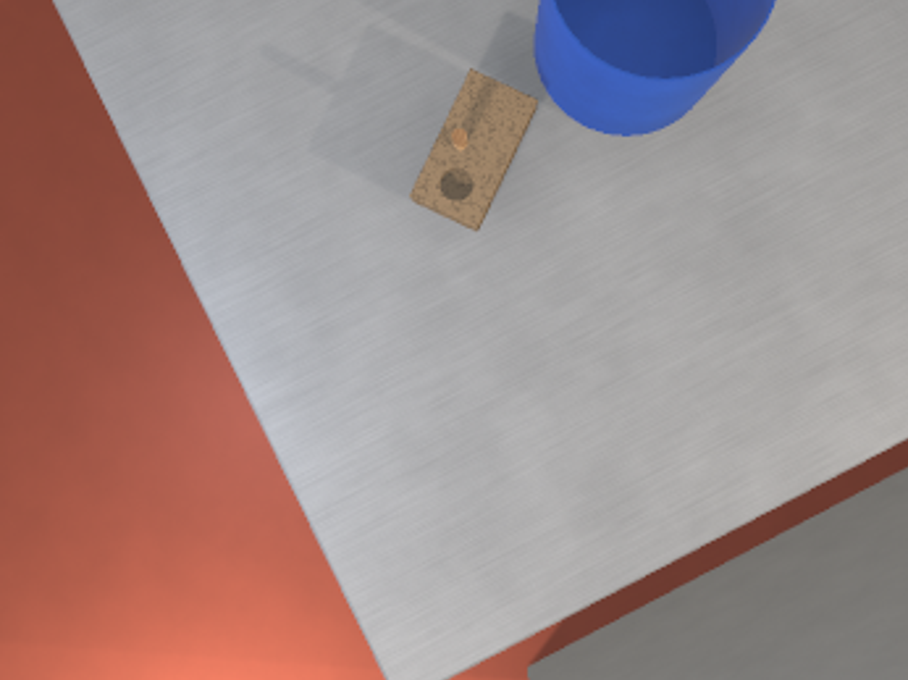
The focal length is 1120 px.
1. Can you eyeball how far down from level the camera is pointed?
88°.
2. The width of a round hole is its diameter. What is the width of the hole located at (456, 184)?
19 millimetres.
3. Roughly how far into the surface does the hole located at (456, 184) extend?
9 millimetres.
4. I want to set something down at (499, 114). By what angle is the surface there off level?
0°.
